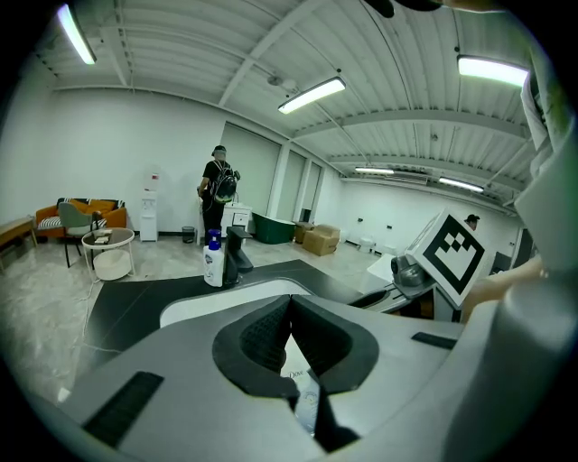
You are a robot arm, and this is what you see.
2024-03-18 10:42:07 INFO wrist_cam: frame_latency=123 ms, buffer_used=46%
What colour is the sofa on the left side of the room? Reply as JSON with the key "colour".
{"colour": "orange"}
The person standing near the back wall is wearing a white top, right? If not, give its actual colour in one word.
Black
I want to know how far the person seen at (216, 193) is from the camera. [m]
1.78m.
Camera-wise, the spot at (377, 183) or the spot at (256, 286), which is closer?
The spot at (256, 286).
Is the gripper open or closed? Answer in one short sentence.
The gripper is closed.
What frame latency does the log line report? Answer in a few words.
123 ms
